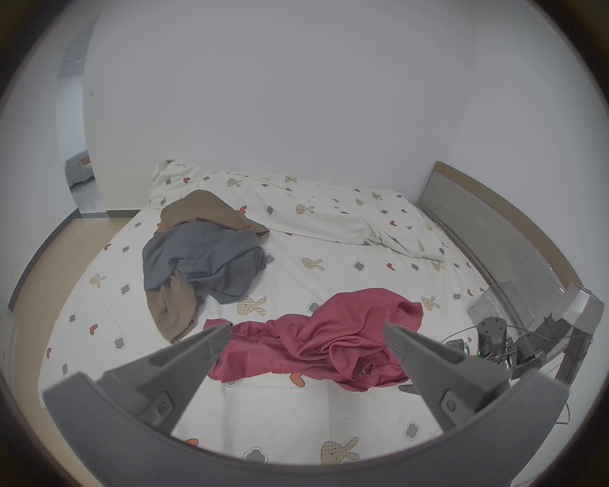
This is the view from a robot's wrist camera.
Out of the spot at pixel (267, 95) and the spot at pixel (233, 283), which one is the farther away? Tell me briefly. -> The spot at pixel (267, 95) is deeper.
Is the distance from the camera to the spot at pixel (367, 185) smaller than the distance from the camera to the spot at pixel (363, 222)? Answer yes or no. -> no
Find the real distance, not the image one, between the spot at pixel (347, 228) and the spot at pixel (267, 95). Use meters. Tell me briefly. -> Best guess: 0.861 m.
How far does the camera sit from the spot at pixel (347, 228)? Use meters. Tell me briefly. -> The spot at pixel (347, 228) sits about 0.699 m away.
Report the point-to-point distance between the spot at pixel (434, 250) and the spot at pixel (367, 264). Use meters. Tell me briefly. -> About 0.390 m, straight-line.
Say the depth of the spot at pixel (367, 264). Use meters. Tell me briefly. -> It's roughly 0.612 m from the lens.
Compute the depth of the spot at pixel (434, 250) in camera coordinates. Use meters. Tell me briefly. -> The depth is 0.668 m.
